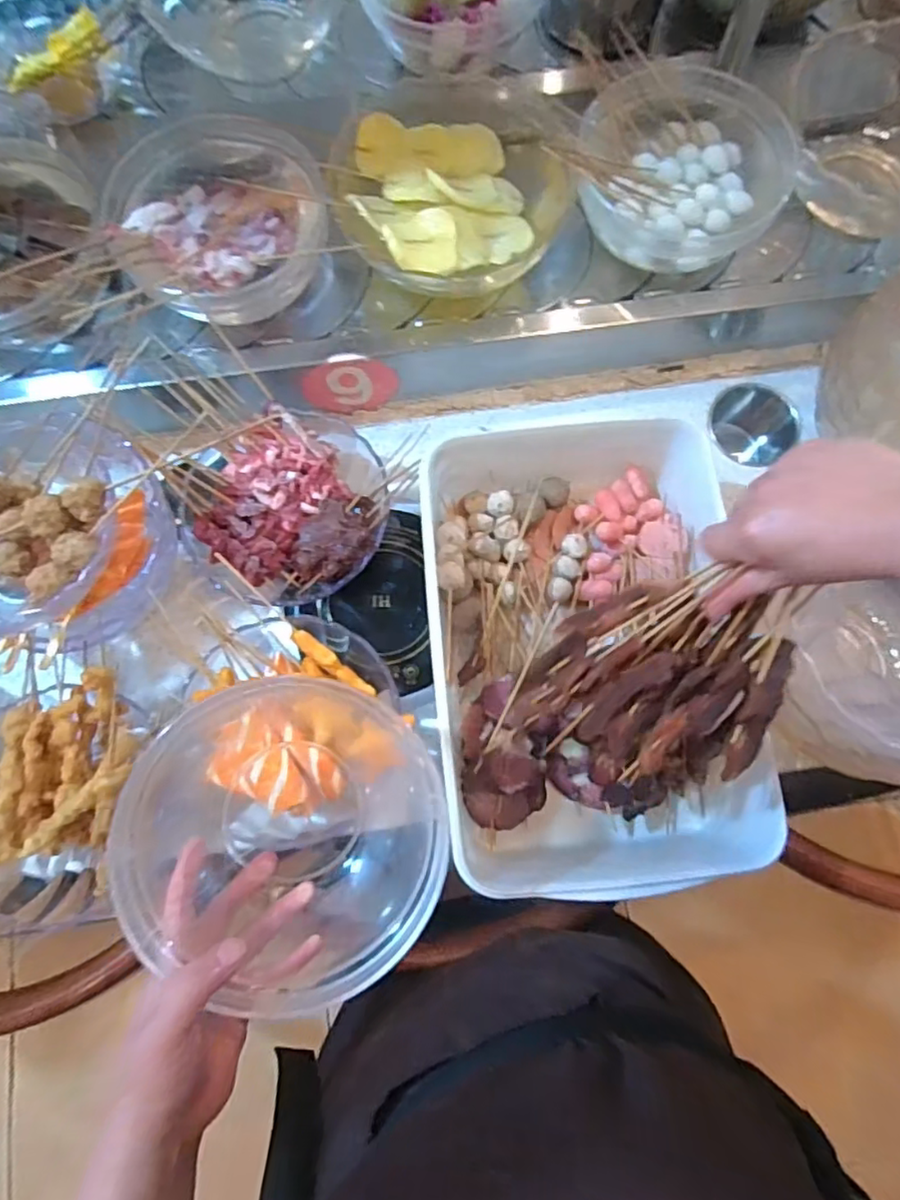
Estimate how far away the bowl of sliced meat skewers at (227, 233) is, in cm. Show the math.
Endpoints: (98, 217), (329, 217)
Physical span ≈ 22.0 cm
Span in the image = 329 - 98 = 231 px
Focal length ≈ 630 px
Distance from the camera = focal length · physical span / span in the image = 630 · 22.0 / 231 = 60.0 cm
